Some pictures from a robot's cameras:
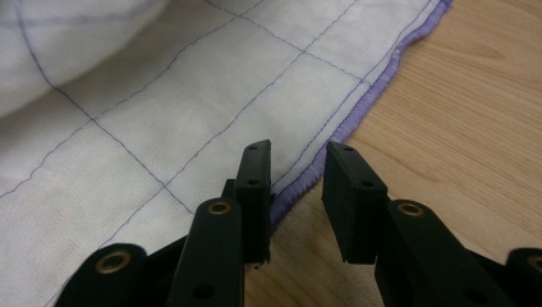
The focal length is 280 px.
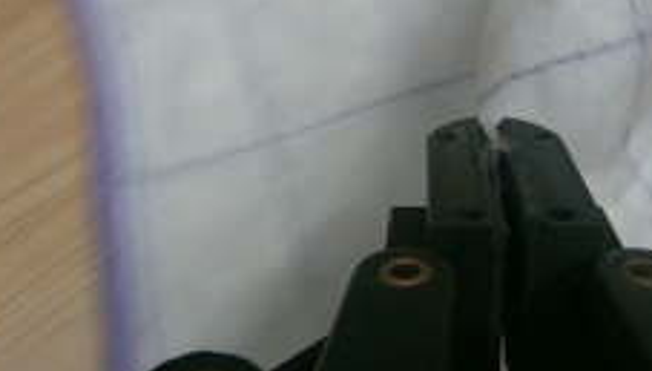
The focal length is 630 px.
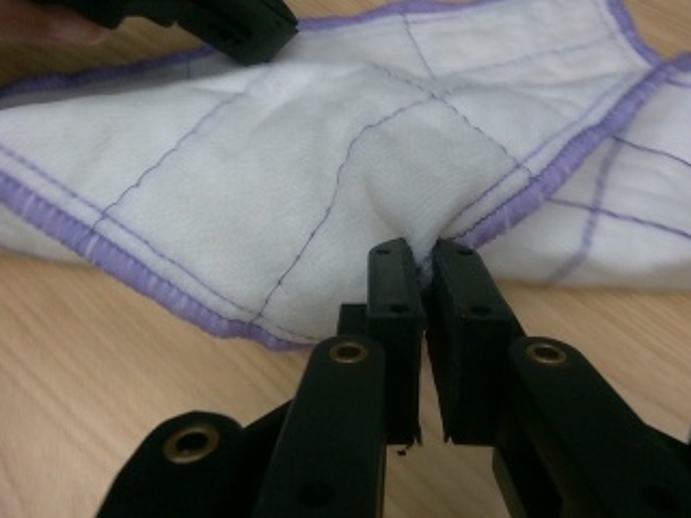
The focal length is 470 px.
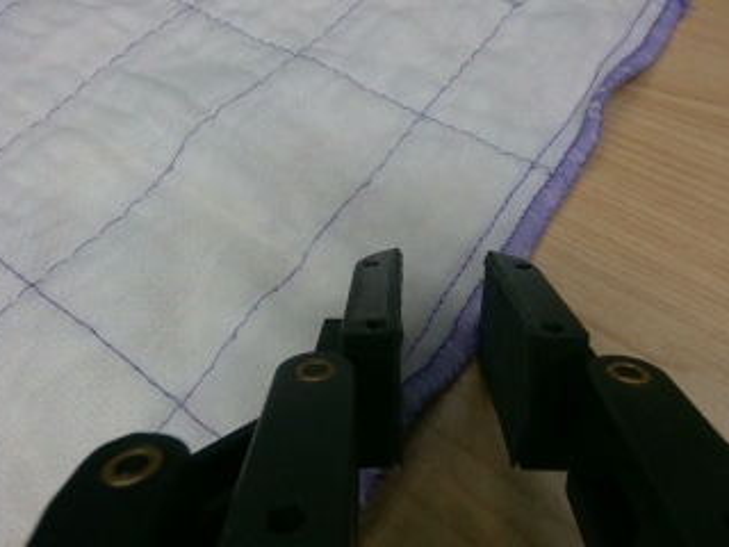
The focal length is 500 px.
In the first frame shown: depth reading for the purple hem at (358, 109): 5.2 inches.
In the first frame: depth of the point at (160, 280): 2.5 inches.
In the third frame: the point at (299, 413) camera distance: 2.3 inches.
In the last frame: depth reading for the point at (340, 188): 5.1 inches.
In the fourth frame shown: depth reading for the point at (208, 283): 4.8 inches.
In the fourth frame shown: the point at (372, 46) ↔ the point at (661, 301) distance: 4.4 inches.
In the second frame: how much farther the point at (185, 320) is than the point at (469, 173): 2.7 inches.
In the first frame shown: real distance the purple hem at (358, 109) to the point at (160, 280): 4.3 inches.
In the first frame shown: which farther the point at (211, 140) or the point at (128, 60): The point at (128, 60).
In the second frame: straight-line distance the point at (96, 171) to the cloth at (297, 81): 2.3 inches.
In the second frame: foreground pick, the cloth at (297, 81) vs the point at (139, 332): The point at (139, 332).
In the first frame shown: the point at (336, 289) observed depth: 3.8 inches.
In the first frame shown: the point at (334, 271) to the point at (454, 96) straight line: 4.2 inches.
